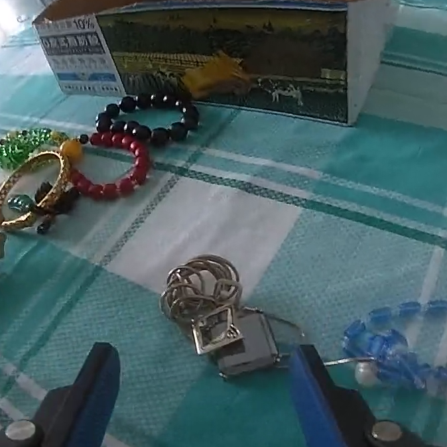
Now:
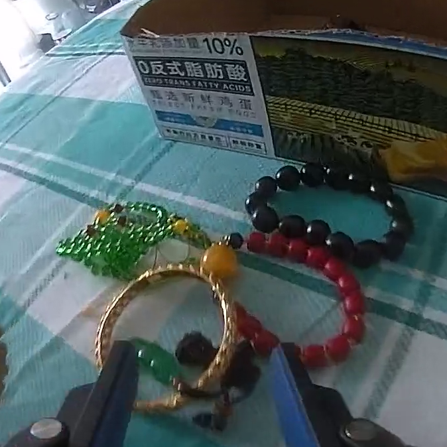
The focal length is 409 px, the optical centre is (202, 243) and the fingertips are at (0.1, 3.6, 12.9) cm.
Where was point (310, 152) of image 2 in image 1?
[143, 87]
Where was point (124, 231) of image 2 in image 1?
[21, 141]
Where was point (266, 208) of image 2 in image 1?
[108, 120]
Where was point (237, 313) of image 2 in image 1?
[70, 170]
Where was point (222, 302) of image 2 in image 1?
[63, 165]
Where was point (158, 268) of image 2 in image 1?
[35, 156]
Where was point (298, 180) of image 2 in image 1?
[134, 105]
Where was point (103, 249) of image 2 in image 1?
[8, 152]
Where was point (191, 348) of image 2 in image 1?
[42, 190]
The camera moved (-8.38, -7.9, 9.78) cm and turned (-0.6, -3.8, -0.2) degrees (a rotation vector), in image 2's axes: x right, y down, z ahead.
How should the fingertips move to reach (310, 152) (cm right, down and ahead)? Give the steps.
Same point in image 1: (143, 87)
Lens distortion: too large to triangulate
Estimated depth: about 21.1 cm
Right of the camera: about 5.8 cm
Down from the camera: about -4.9 cm
From the fingertips = (right, down, depth) - fingertips = (5.8, -4.9, 21.1) - (0.1, 3.6, 12.9) = (5.7, -8.5, 8.2) cm
Between the fingers? no
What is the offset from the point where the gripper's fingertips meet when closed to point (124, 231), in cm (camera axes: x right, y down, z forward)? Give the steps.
Same point in image 1: (21, 141)
Lens distortion: too large to triangulate
Estimated depth: about 20.4 cm
Right of the camera = (x - centre x) * depth / focal length = (124 - 202) * 20.4 / 409 = -3.9 cm
Down from the camera = (y - centre y) * depth / focal length = (231 - 243) * 20.4 / 409 = -0.6 cm
From the fingertips = (right, down, depth) - fingertips = (-3.9, -0.6, 20.4) - (0.1, 3.6, 12.9) = (-4.0, -4.2, 7.5) cm
Between the fingers? no
